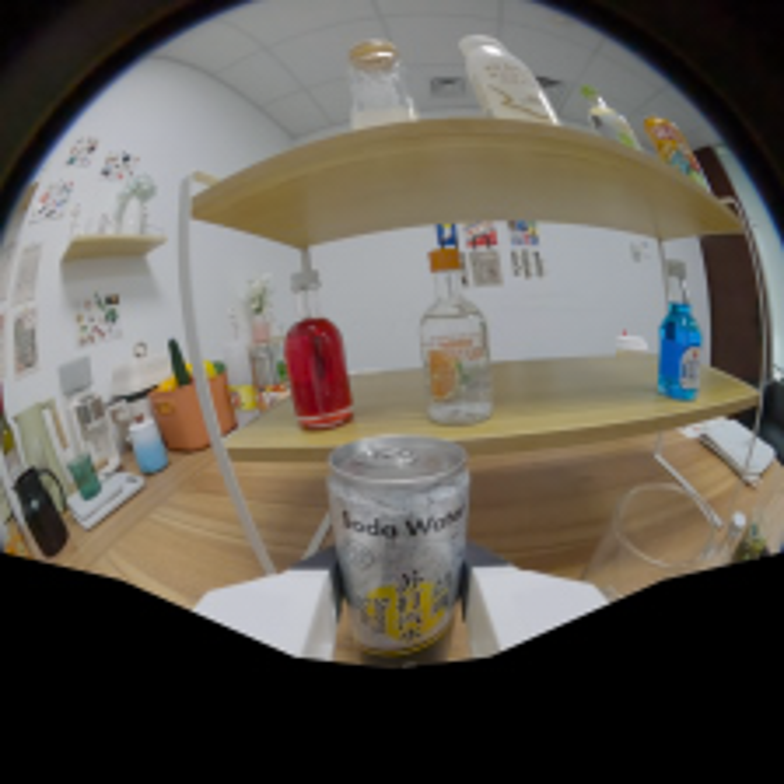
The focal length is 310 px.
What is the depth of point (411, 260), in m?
1.821
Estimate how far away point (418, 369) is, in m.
0.339
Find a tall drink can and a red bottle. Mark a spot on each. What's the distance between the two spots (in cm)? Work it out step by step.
Tall drink can: at (397, 505), depth ~ 8.3 cm
Red bottle: at (313, 344), depth ~ 17.2 cm
Gap in the image plane ~ 7.7 cm
Depth gap = 17.2 - 8.3 = 8.9 cm
Straight-line distance = sqrt(gap in the image plane**2 + depth gap**2) = sqrt(7.7**2 + 8.9**2) = 11.8 cm
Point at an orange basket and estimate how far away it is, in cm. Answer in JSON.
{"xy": [176, 411], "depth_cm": 53.8}
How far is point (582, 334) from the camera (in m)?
1.763
